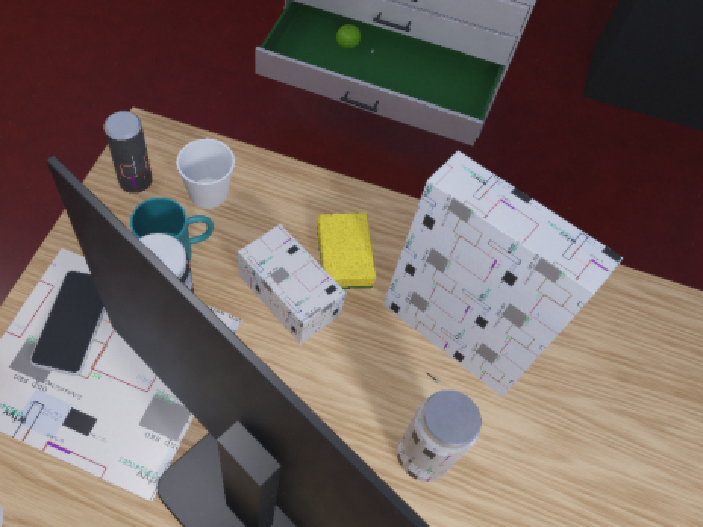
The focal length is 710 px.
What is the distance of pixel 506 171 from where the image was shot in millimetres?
2241

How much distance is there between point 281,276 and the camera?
0.94 metres

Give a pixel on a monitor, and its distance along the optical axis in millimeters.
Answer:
[299,480], 594 millimeters

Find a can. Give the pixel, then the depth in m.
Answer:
(129,152), 0.976 m

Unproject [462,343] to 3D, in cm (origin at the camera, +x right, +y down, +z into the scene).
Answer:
(14.2, 10.3, 94.2)

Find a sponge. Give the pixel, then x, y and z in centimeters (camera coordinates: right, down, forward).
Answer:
(346,249), at (-0.9, -2.1, 101.8)

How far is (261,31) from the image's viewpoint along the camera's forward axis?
244.4cm

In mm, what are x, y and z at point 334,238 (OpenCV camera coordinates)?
(-26, -36, 1025)

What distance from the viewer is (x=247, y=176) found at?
110.4 cm

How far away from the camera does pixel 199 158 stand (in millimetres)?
1053

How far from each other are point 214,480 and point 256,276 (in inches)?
10.74

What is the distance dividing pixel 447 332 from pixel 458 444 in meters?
0.21

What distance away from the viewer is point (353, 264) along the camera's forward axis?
1007mm

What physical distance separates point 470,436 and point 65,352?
529 mm

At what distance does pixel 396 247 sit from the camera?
106.9 centimetres

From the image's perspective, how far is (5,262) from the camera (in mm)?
1869
